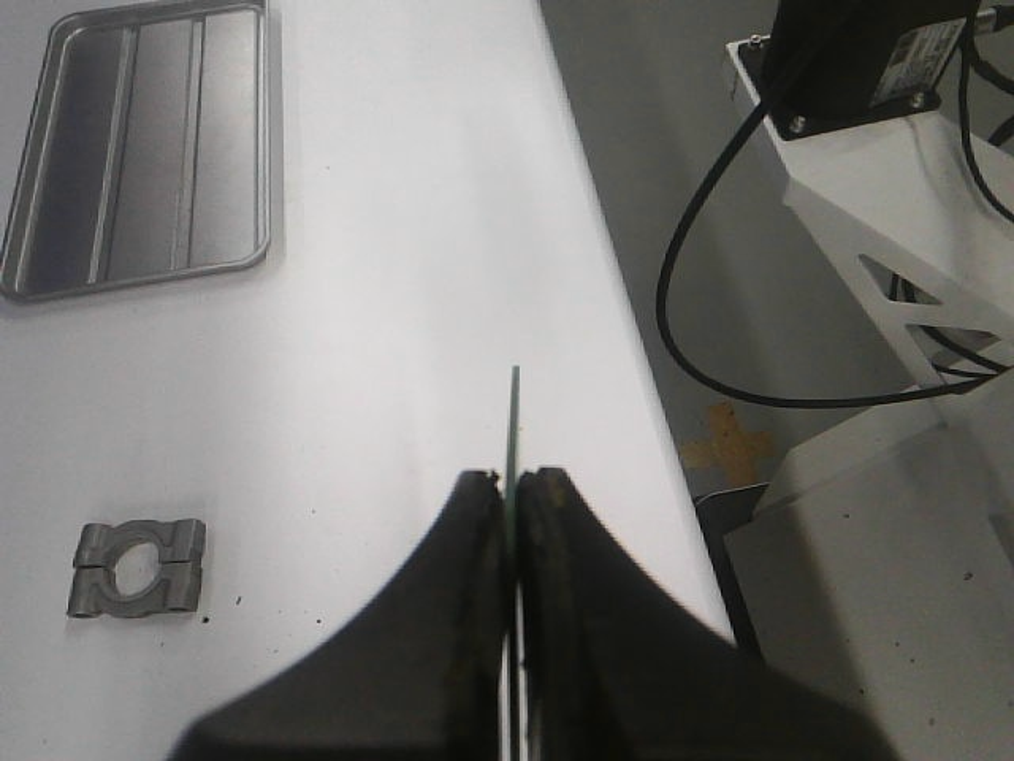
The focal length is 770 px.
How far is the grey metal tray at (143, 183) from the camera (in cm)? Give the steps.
Real span ≈ 14.8 cm
Edge pixels: (26, 149), (266, 149)
Span in the image = 266 − 26 = 240 px
Depth = focal length × real span / span in the image = 770 × 14.8 / 240 = 47.5 cm
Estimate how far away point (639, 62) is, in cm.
162.6
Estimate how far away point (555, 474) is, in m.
0.12
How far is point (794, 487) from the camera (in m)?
0.88
